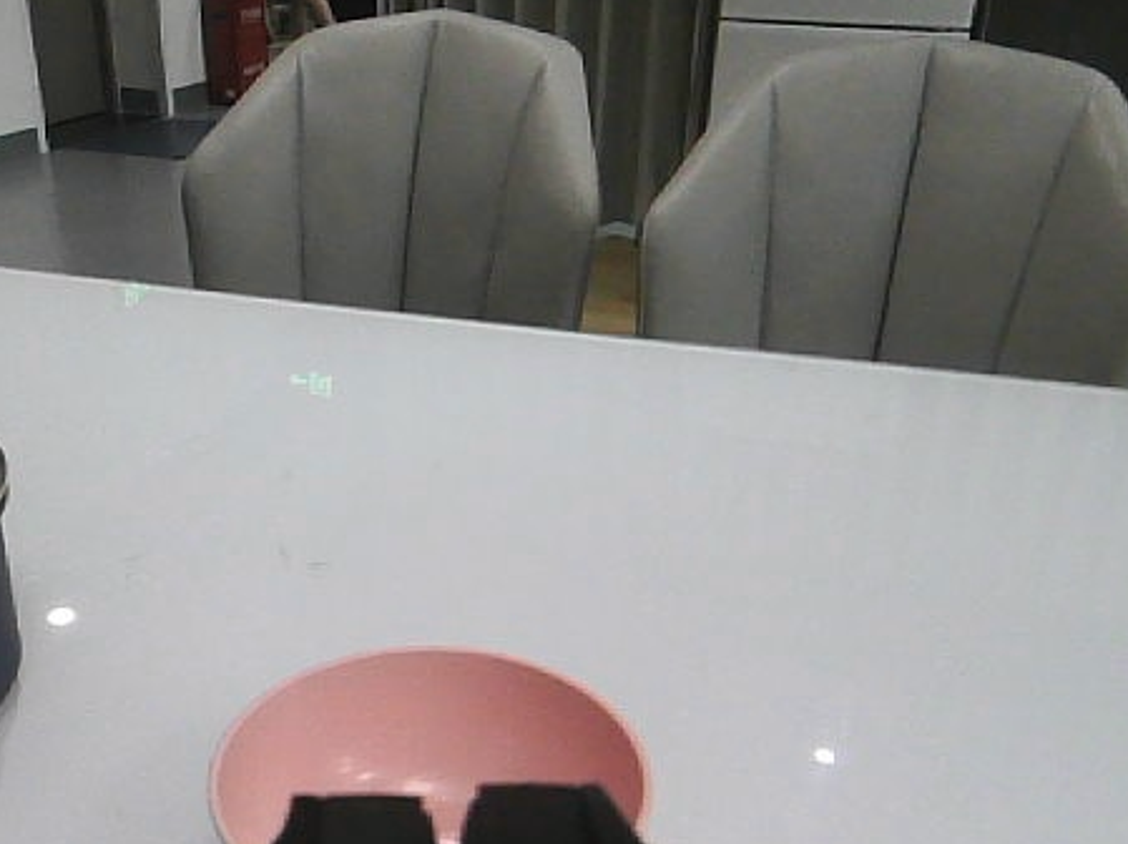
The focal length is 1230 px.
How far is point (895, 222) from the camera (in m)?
1.24
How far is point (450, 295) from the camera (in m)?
1.42
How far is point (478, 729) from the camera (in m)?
0.44
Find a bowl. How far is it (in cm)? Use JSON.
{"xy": [430, 724], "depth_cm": 44.1}
